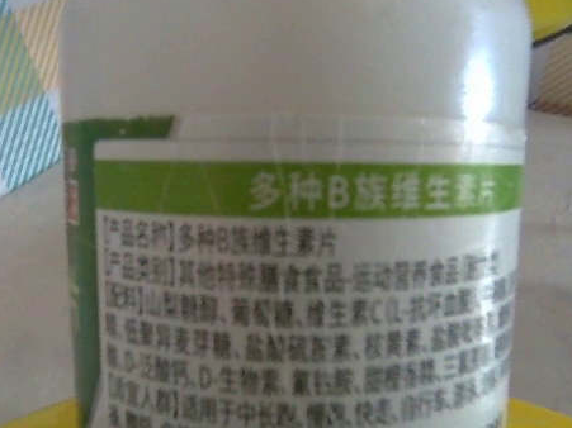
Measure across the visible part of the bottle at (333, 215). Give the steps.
Real size ~ 5.1 cm
Edge pixels: (67, 215), (519, 215)
Size in pixels = 519 - 67 = 452 px
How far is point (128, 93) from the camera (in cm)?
4.8
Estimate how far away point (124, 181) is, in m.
0.049
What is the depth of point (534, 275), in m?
0.395
